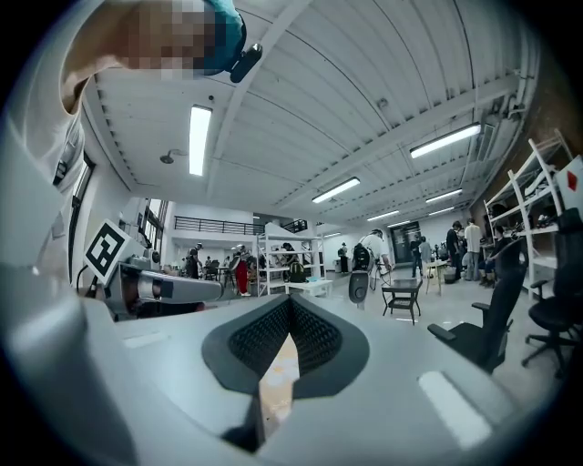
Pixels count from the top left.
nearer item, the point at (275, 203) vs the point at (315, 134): The point at (315, 134).
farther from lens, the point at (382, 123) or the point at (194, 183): The point at (194, 183).
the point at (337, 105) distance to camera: 1.31 meters.
